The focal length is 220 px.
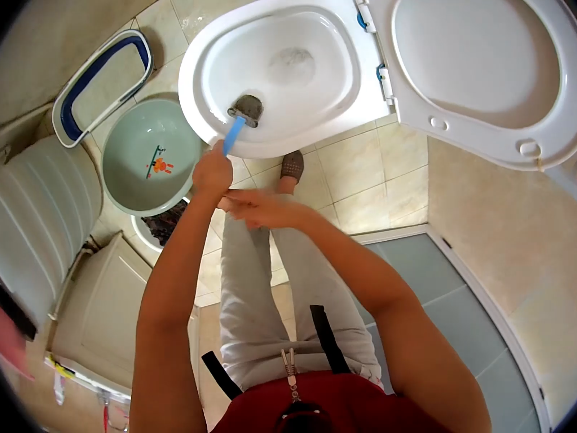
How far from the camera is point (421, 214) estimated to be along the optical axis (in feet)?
4.116

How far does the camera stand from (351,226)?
118.9cm

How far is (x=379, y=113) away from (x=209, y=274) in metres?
1.209

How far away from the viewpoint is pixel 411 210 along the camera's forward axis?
1200 mm

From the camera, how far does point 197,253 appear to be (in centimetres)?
32.3

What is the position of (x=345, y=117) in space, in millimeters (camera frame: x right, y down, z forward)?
(130, -226, 459)

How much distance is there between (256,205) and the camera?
36.0cm

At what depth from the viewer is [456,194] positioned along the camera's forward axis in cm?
91.5

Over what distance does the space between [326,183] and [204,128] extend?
697 millimetres

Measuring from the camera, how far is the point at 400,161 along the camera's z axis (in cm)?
101.1

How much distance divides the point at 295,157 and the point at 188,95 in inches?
22.24

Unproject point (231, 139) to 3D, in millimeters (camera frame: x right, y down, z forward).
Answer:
(-129, -170, 460)

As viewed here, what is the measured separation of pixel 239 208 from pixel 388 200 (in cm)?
98.9

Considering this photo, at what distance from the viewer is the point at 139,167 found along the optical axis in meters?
0.732

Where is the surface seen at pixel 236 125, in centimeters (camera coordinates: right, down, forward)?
(-12.0, -20.5, 46.8)

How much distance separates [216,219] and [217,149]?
68.8 cm

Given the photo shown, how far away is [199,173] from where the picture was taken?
0.368m

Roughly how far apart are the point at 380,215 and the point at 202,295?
1.207 meters
